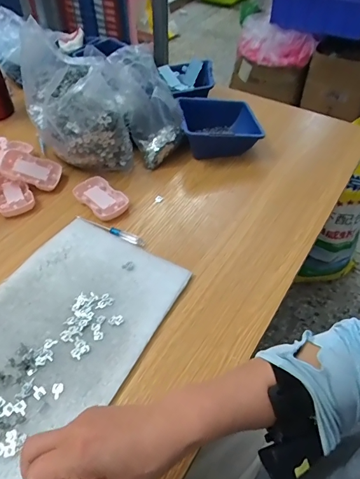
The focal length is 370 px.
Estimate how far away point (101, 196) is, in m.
0.570
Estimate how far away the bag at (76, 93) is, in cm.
59.1
